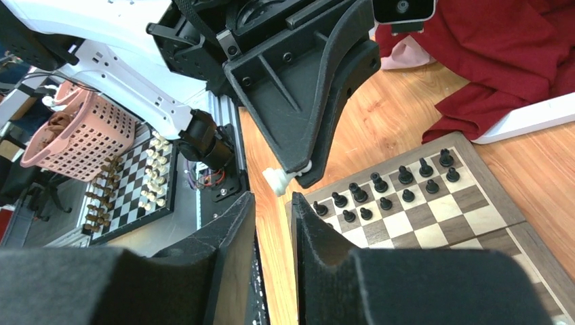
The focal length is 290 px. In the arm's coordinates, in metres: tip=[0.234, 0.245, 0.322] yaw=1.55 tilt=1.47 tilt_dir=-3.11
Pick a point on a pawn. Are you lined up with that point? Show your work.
Pawn: pixel (366, 212)
Where the gripper would land if lowered straight down: (379, 291)
Offset right in the picture ~ 0.002 m
Offset up in the picture ~ 0.101 m
Picture right, in the arm's axes = (cos(yaw), sin(yaw)) = (cos(1.55), sin(1.55)) = (0.021, 1.000)
Picture up, in the arm's axes = (-sin(yaw), cos(yaw)) = (-1.000, 0.021)
Move = offset right * picture right + offset up * picture up = 0.002 * (0.021, 1.000) + 0.101 * (-1.000, 0.021) = (-0.101, 0.004) m
Goal = tip + move = (0.234, 0.245) + (-0.101, 0.004) = (0.133, 0.249) m
Length of the move = sqrt((-0.101)**2 + 0.004**2) = 0.101 m
Lined up (within 0.02 m)? 0.101 >= 0.02, so no
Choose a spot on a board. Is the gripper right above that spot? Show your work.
Board: pixel (455, 216)
Where the gripper would land if lowered straight down: (379, 291)
Offset right in the picture ~ 0.108 m
Offset up in the picture ~ 0.077 m
Picture right, in the arm's axes = (cos(yaw), sin(yaw)) = (cos(1.55), sin(1.55)) = (0.021, 1.000)
Picture up, in the arm's axes = (-sin(yaw), cos(yaw)) = (-1.000, 0.021)
Move = offset right * picture right + offset up * picture up = 0.108 * (0.021, 1.000) + 0.077 * (-1.000, 0.021) = (-0.075, 0.110) m
Goal = tip + move = (0.234, 0.245) + (-0.075, 0.110) = (0.159, 0.355) m
Length of the move = sqrt((-0.075)**2 + 0.110**2) = 0.133 m
Lined up (within 0.02 m)? 0.133 >= 0.02, so no
